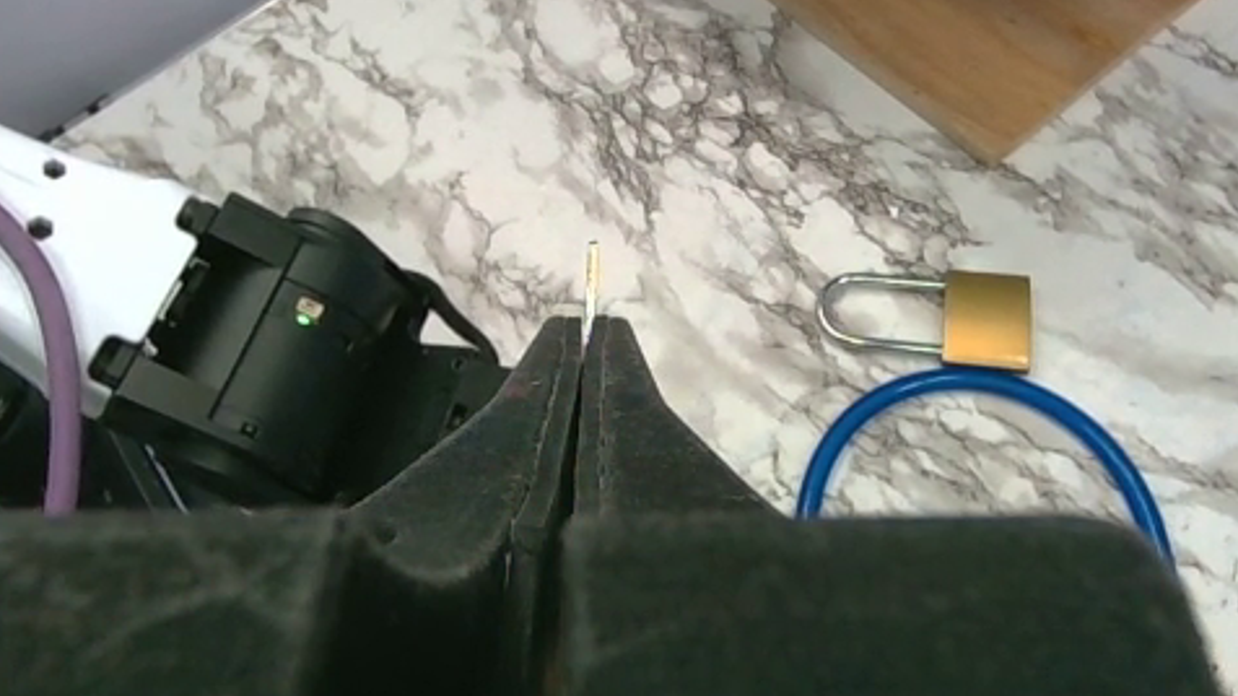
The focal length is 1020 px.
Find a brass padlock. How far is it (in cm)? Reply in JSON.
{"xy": [984, 305], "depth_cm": 55.3}
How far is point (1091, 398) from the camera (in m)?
0.532
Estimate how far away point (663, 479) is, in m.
0.086
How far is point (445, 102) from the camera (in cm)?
71.1
